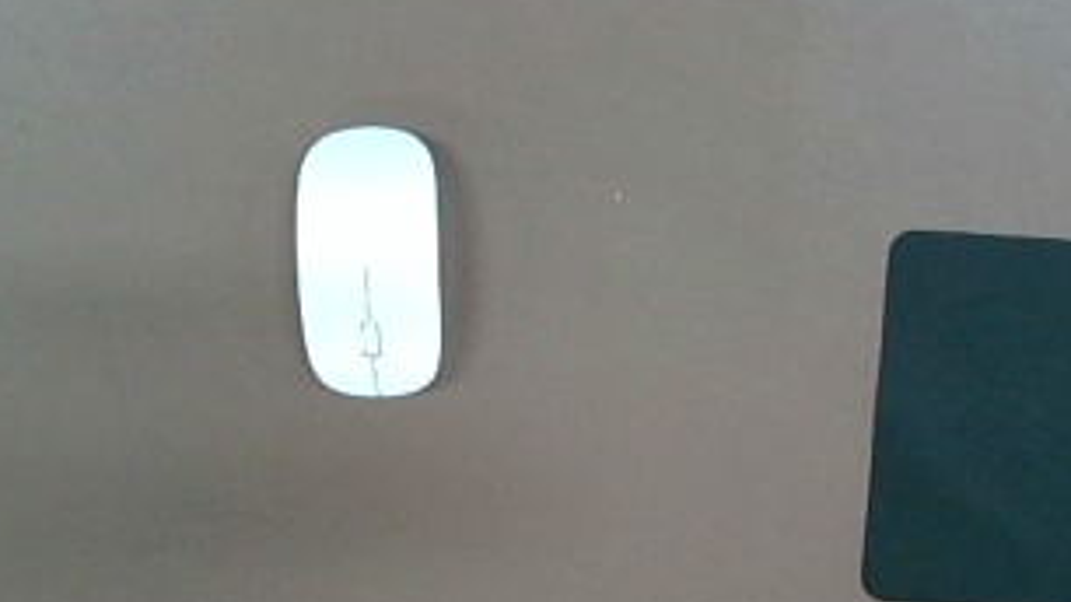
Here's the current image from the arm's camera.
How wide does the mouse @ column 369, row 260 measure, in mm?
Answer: Probably around 59 mm.
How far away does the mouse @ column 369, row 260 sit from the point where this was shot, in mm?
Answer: Somewhere near 559 mm.
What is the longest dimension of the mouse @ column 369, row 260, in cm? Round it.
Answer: Maybe 11 cm.
